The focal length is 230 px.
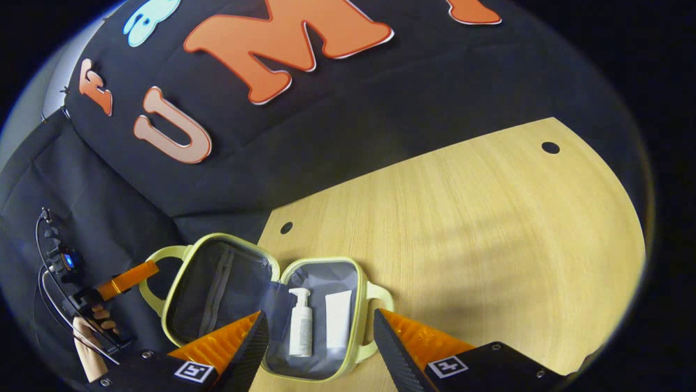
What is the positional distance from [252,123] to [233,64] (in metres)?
0.193

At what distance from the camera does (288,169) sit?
669 mm

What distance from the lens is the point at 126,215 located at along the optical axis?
0.632 m

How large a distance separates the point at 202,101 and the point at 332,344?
0.680 meters

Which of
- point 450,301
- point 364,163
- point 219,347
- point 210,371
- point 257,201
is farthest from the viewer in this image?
point 257,201

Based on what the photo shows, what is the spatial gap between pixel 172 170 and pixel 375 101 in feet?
2.302

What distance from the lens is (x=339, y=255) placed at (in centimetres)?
54.0

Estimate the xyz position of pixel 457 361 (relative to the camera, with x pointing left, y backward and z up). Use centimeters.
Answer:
(-5.3, -6.4, -7.8)

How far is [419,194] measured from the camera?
0.558 meters

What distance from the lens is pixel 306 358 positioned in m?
0.319

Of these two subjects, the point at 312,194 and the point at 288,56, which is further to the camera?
the point at 312,194

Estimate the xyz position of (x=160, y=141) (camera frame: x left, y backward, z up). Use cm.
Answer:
(57.0, -50.5, 22.1)

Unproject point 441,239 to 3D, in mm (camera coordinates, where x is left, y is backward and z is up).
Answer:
(-196, -431, -96)

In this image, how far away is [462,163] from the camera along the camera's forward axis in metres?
0.552

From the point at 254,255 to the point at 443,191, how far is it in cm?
49.1

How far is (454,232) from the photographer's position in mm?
427

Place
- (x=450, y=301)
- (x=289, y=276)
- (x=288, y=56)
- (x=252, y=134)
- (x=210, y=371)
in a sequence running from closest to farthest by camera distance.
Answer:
(x=210, y=371) < (x=450, y=301) < (x=288, y=56) < (x=289, y=276) < (x=252, y=134)

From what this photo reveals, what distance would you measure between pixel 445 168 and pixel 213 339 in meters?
0.624

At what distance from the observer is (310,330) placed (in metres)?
0.364

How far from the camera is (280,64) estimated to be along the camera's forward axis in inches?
15.27

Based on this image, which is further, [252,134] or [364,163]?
[364,163]

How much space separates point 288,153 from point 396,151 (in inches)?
12.04
